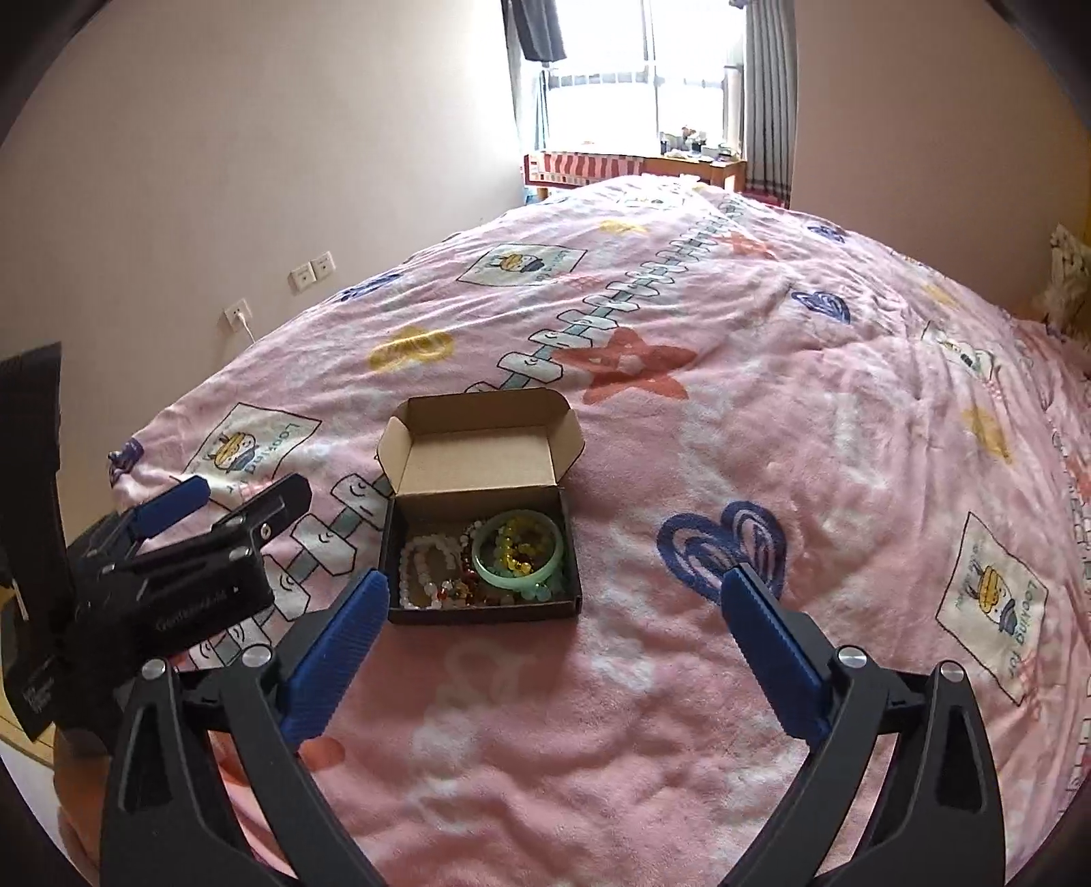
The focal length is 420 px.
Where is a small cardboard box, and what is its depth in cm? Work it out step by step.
Position in the image: (460, 460)
Edges: (388, 508), (566, 505)
Size in pixels = sqrt((566 - 388)^2 + (508 - 505)^2) = 178 px
True size: about 15.3 cm
Depth = focal length * true size / size in pixels = 420 * 15.3 / 178 = 36.1 cm
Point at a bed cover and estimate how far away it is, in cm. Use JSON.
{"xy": [789, 396], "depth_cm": 44.6}
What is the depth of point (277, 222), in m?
1.125
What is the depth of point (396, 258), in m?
1.597
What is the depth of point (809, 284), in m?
0.659
